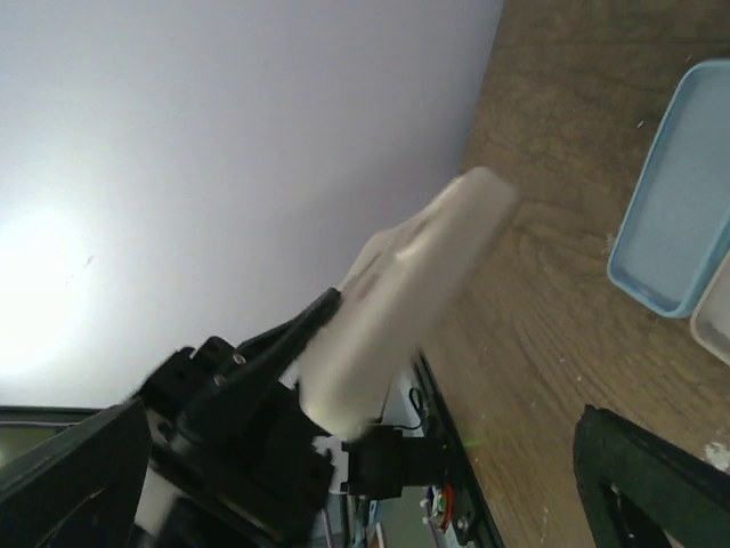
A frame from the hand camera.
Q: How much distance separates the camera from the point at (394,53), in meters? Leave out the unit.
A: 0.645
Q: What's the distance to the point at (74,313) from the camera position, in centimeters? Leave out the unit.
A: 76.4
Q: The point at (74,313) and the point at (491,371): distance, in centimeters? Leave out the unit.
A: 69.5
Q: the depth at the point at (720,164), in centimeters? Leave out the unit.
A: 26.2
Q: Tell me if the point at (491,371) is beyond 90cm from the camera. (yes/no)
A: No
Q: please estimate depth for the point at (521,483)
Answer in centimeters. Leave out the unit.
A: 43.8
